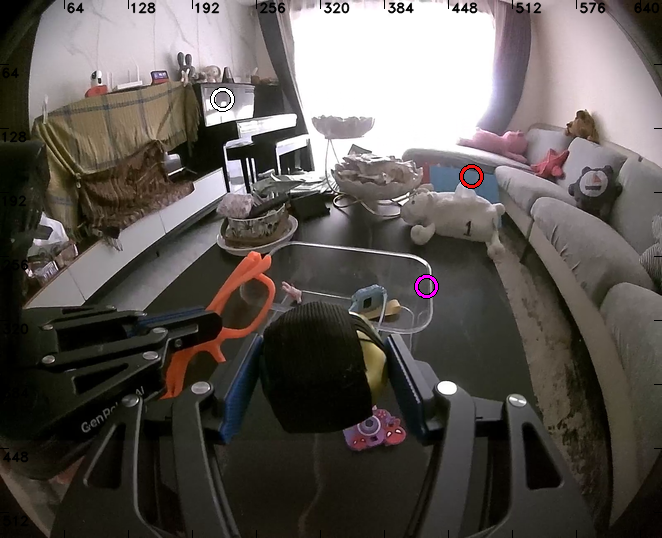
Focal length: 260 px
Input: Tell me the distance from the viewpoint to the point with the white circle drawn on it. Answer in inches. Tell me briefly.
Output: About 64.8 in.
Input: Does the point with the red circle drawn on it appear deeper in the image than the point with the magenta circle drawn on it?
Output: Yes
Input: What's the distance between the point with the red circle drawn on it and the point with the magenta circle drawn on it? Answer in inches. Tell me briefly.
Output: I get 22.8 in.
